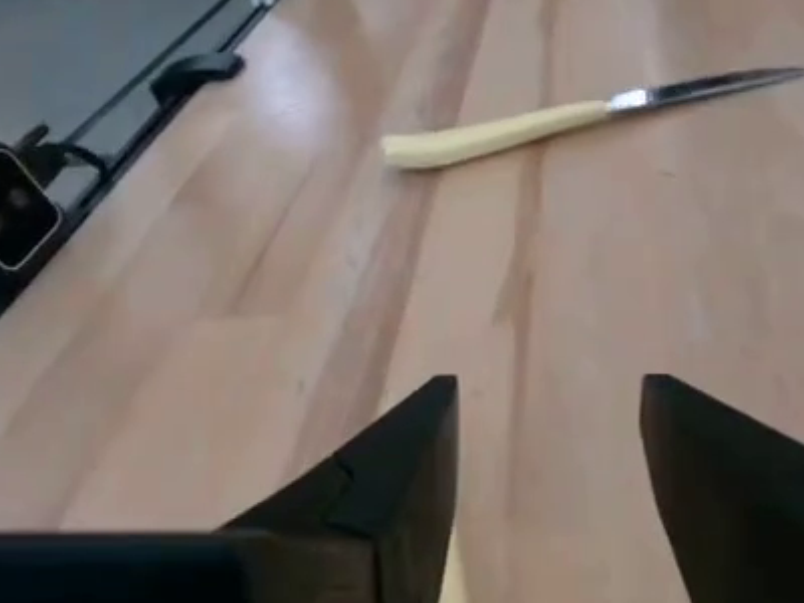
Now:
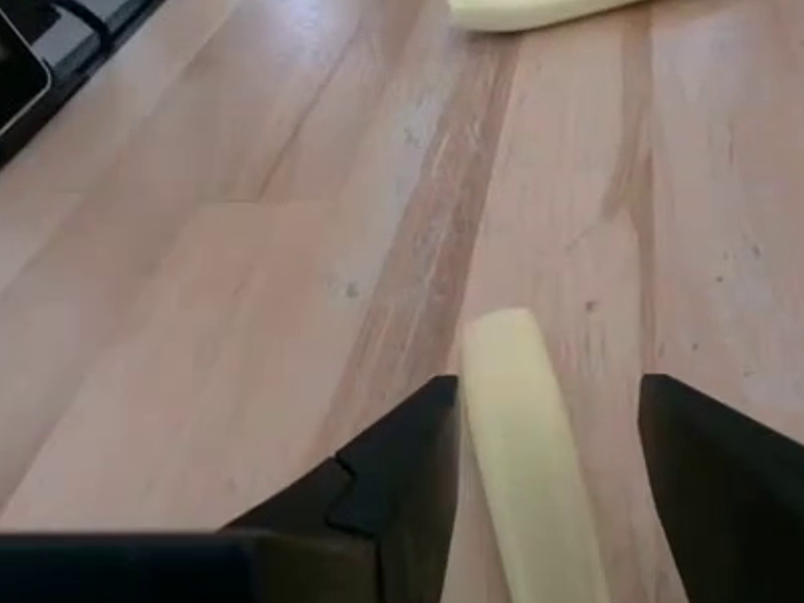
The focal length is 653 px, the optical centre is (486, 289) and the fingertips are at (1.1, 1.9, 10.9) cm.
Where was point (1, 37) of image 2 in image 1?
[23, 188]
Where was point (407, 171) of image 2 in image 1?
[346, 289]
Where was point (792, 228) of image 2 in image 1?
[631, 329]
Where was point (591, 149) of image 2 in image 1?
[488, 266]
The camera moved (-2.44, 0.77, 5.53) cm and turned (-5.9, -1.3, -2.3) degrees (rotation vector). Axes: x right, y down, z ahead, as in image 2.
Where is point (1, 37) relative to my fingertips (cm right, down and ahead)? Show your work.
Match in image 1: (23, 188)
Lens distortion: small
With the camera's turn undone = (23, 188) rotated by (5.9, 1.3, 2.3) degrees = (40, 101)
Shift in y = 101 - 37 = 64 px
Pixels from centre = 101 - 289 = -188 px
Depth = (focal length * move down - pixels from centre * move ahead) / shift = (653 * 0.77 - (-188) * 5.53) / 64 = (502.81 - (-1039.64)) / 64 = 1542.45 / 64 = 24.1 cm
Right of the camera: about -18.2 cm
Down from the camera: about -9.4 cm
Offset = (right, down, depth) - fingertips = (-18.2, -9.4, 24.1) - (1.1, 1.9, 10.9) = (-19.3, -11.3, 13.2) cm
Is that point where the fingertips would close? no
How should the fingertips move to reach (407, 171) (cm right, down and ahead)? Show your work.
Match in image 1: (346, 289)
Lens distortion: small
With the camera's turn undone = (346, 289) rotated by (5.9, 1.3, 2.3) degrees = (362, 216)
Shift in x = 362 - 407 = -45 px
Pixels from centre = 362 - 486 = -124 px
Depth = (focal length * move right - pixels from centre * move ahead) / shift = (653 * (-2.44) - (-124) * 5.53) / (-45) = (-1593.32 - (-685.72)) / (-45) = -907.6 / (-45) = 20.2 cm
Right of the camera = (x - centre x) * depth / focal length = (407 - 486) * 20.2 / 653 = -2.4 cm
Down from the camera = (y - centre y) * depth / focal length = (171 - 289) * 20.2 / 653 = -3.7 cm
Offset = (right, down, depth) - fingertips = (-2.4, -3.7, 20.2) - (1.1, 1.9, 10.9) = (-3.5, -5.6, 9.3) cm
Is that point where the fingertips would close? no
